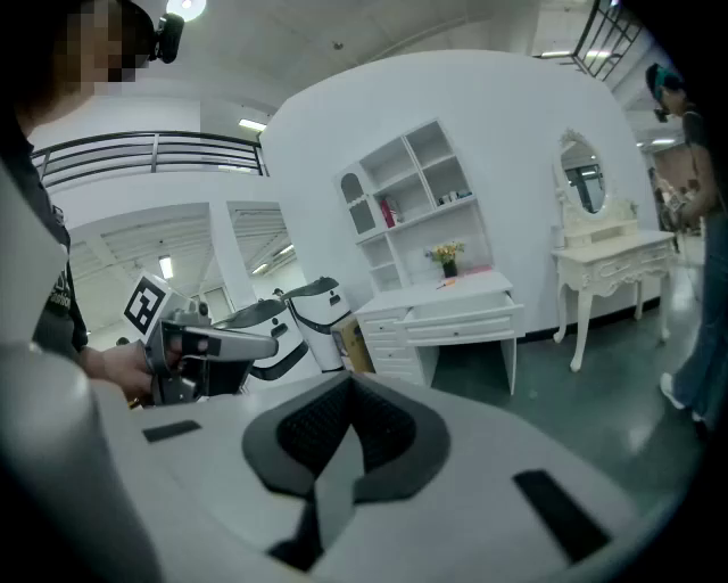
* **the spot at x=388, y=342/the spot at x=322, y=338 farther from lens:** the spot at x=322, y=338
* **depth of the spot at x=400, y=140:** 1.1 m
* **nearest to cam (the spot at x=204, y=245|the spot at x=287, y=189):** the spot at x=287, y=189
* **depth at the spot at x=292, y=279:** 4.7 m
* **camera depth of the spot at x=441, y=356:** 1.5 m
